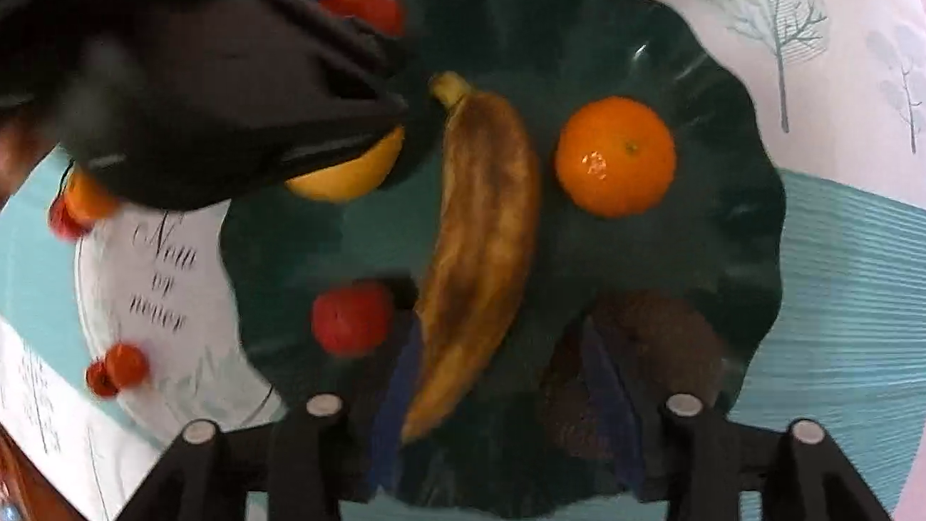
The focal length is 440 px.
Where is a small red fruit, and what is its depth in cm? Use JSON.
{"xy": [351, 318], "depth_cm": 15.3}
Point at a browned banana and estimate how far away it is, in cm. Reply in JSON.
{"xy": [482, 245], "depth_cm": 14.4}
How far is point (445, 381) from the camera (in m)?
0.142
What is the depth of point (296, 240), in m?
0.178
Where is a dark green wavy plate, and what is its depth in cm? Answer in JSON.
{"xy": [728, 115], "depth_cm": 16.9}
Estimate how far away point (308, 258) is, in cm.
17.9
